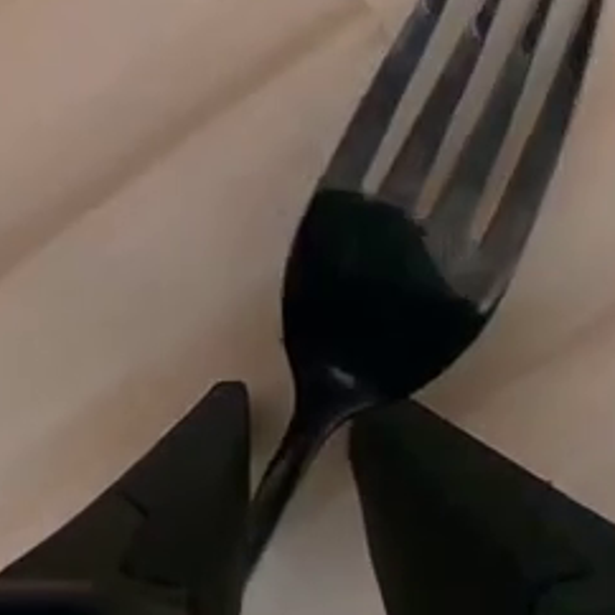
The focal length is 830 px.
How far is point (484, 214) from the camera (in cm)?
9.4
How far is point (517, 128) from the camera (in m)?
0.095
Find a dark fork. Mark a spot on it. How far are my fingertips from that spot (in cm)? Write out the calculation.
Where the fingertips would meet: pixel (315, 410), depth ≈ 10.9 cm
Dark fork: pixel (397, 275), depth ≈ 9.3 cm
Forward = object depth - fingertip depth = 9.3 - 10.9 = -1.6 cm
Right of the fingertips ≈ 0.8 cm
Down from the fingertips ≈ -1.8 cm
Distance = √(forward² + right² + down²) = √((-1.6)² + 0.8² + (-1.8)²) = 2.5 cm
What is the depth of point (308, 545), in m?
0.104
